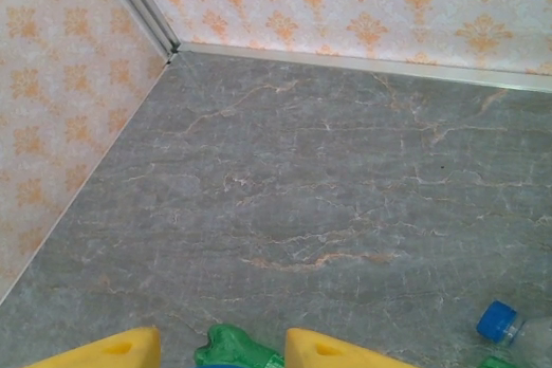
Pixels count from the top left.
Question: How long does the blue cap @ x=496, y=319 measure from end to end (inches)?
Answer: 1.2

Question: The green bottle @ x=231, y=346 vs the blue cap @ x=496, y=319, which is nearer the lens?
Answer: blue cap

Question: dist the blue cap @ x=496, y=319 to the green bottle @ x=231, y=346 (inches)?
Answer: 9.1

